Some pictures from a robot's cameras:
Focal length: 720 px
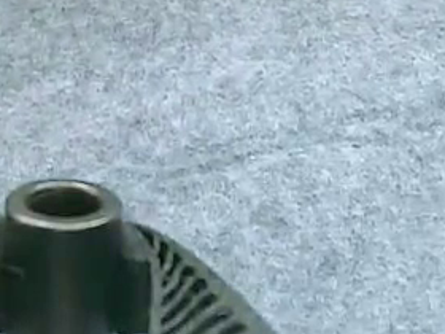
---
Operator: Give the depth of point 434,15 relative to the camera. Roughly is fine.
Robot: 27 cm
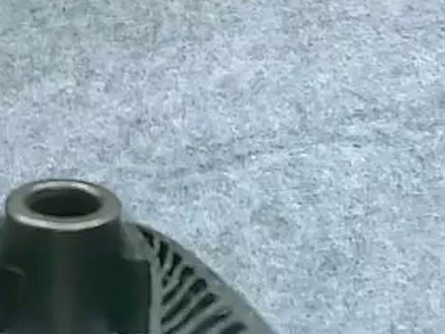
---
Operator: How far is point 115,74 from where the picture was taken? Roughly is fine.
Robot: 25 cm
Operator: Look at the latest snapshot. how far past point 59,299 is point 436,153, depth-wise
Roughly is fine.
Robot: 13 cm
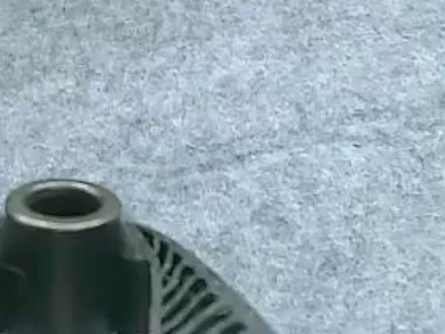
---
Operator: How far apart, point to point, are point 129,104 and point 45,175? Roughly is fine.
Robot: 4 cm
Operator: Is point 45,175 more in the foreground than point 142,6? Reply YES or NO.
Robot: YES
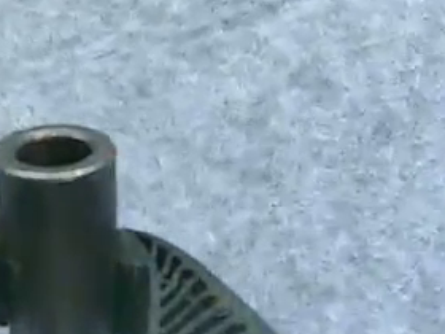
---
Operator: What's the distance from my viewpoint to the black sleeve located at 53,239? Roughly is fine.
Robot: 11 cm
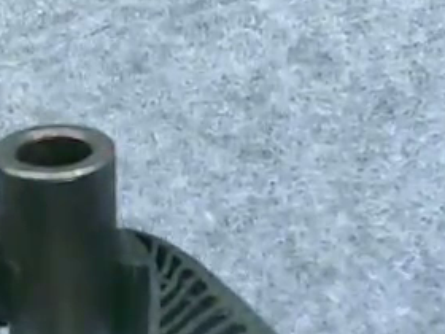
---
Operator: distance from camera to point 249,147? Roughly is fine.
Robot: 18 cm
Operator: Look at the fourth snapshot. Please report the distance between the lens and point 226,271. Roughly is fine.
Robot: 18 cm
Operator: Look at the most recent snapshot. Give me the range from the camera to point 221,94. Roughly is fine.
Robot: 18 cm
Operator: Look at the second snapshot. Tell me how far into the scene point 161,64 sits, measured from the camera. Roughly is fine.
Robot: 25 cm
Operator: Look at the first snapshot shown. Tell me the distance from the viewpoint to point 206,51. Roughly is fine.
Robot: 26 cm
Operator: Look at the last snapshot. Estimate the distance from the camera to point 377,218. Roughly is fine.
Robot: 17 cm
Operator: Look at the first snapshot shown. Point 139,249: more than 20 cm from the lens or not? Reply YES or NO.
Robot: NO
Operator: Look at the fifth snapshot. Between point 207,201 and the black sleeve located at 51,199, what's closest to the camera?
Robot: the black sleeve located at 51,199
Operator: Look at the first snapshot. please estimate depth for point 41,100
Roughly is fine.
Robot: 24 cm
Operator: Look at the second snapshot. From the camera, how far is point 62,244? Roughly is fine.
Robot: 11 cm
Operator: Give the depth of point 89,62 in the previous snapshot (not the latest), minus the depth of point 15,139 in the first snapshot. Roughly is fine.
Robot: -4 cm
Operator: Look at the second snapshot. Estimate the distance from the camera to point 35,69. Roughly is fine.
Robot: 25 cm
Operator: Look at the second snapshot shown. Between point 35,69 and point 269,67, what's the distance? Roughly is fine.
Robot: 8 cm
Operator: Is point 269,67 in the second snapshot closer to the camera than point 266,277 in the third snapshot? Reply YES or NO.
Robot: NO
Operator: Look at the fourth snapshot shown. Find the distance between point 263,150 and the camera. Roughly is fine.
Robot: 18 cm
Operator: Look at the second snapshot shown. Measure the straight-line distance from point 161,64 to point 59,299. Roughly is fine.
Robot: 15 cm
